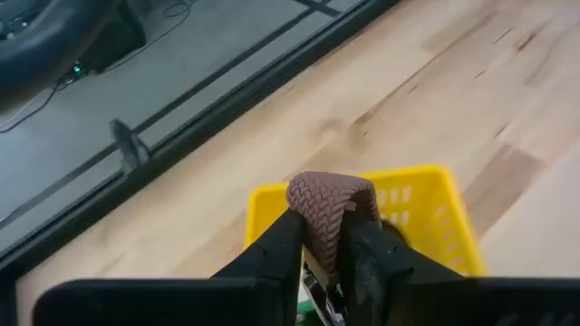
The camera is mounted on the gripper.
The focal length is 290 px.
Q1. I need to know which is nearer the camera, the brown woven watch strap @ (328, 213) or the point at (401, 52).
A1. The brown woven watch strap @ (328, 213).

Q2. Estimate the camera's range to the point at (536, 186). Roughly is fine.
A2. About 0.19 meters.

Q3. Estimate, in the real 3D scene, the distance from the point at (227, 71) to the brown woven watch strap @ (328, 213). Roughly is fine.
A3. About 1.91 meters.

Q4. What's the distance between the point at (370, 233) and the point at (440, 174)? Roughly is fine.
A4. About 0.09 meters.

